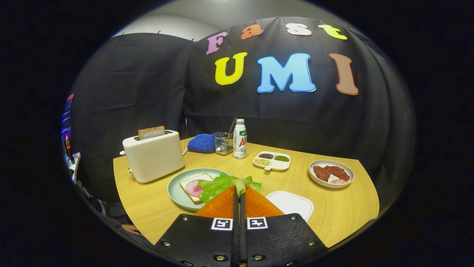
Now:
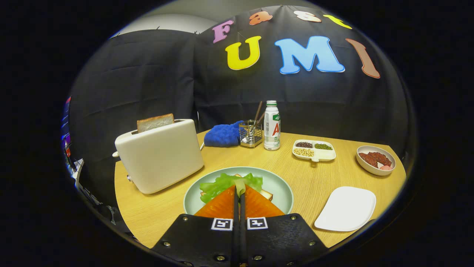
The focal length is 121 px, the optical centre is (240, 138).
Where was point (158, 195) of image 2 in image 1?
[150, 184]
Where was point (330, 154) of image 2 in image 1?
[285, 165]
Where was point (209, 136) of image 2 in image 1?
[191, 143]
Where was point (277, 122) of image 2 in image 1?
[243, 137]
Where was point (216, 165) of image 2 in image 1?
[193, 166]
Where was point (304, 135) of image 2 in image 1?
[273, 147]
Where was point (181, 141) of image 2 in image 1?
[168, 148]
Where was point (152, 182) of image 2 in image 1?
[147, 174]
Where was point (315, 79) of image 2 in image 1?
[286, 98]
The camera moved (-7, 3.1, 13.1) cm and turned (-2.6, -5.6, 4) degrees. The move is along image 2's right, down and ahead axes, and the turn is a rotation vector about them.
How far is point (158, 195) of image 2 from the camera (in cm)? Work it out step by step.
Match in image 1: (150, 184)
Lens distortion: too large to triangulate
Estimated depth ≈ 23.0 cm
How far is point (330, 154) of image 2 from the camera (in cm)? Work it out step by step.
Match in image 1: (285, 165)
Lens distortion: too large to triangulate
Estimated depth ≈ 34.1 cm
